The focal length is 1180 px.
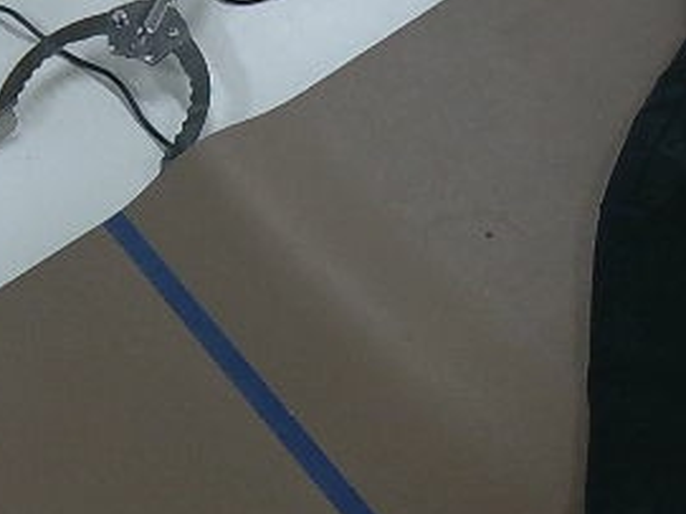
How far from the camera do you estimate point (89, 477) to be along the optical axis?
0.46 metres

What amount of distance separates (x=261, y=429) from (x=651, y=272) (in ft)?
0.57

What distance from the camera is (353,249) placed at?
0.51 m

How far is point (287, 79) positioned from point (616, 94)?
221 millimetres

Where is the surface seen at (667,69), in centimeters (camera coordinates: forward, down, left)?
(54.5, -8.7, -15.0)

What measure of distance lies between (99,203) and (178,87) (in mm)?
90

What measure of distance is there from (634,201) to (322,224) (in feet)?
0.44

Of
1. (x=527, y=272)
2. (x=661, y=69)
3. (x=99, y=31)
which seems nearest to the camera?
(x=527, y=272)

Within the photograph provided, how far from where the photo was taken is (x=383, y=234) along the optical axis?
0.51 meters

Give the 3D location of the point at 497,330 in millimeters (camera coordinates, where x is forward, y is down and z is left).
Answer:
(483, 30, -63)

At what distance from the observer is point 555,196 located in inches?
20.29

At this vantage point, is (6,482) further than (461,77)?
No

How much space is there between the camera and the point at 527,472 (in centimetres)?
45.0

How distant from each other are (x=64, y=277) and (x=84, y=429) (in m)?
0.07

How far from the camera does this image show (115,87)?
2.290ft

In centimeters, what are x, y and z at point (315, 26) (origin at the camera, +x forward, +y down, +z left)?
(71.6, -14.0, 1.7)

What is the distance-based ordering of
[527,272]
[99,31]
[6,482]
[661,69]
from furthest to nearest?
[99,31] → [661,69] → [527,272] → [6,482]

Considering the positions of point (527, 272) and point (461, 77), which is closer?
point (527, 272)

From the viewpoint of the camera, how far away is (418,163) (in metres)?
0.53

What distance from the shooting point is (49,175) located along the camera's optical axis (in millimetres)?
666

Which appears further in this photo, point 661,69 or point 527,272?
point 661,69

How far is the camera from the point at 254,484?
1.488 feet

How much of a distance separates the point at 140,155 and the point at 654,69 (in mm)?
288
